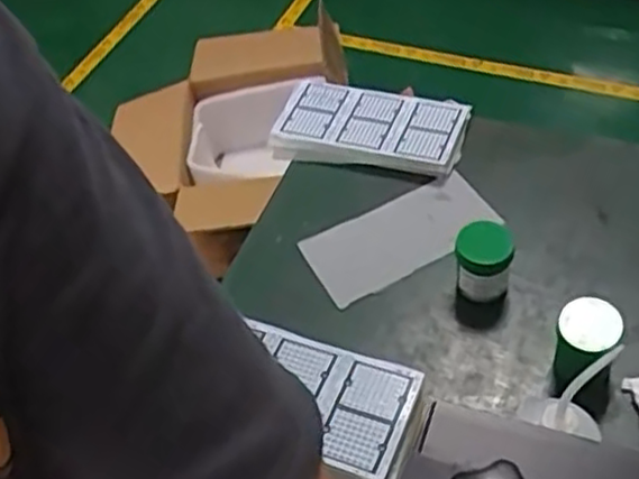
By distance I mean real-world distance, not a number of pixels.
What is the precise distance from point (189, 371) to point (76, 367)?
40mm

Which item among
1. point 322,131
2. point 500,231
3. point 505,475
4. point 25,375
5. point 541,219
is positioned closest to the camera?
point 25,375

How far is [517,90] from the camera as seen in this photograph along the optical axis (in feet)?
8.005

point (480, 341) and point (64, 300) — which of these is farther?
point (480, 341)

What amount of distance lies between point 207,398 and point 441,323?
0.654 meters

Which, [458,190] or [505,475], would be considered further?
[458,190]

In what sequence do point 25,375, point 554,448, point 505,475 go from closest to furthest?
point 25,375, point 505,475, point 554,448

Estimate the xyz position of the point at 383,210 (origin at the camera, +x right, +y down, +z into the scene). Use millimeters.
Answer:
(85, -39, 1053)

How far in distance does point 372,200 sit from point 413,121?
0.129m

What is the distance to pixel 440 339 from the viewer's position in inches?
34.65

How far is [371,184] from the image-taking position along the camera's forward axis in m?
1.071

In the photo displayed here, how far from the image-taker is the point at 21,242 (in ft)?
0.731

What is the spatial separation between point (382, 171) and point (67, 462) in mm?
847

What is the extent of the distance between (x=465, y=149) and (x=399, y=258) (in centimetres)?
19.8

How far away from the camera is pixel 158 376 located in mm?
255

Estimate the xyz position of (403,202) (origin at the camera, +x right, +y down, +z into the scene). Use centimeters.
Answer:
(11.1, -4.9, 104.5)

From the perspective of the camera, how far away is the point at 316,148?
1.094 metres

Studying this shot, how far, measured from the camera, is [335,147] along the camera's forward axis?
1.084 meters

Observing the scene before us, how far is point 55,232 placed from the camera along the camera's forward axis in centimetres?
23.1

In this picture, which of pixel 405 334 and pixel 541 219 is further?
pixel 541 219

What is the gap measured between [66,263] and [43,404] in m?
0.042

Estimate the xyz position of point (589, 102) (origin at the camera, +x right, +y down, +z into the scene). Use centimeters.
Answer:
(80.5, -40.9, 233.0)

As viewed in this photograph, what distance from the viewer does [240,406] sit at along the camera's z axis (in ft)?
0.908
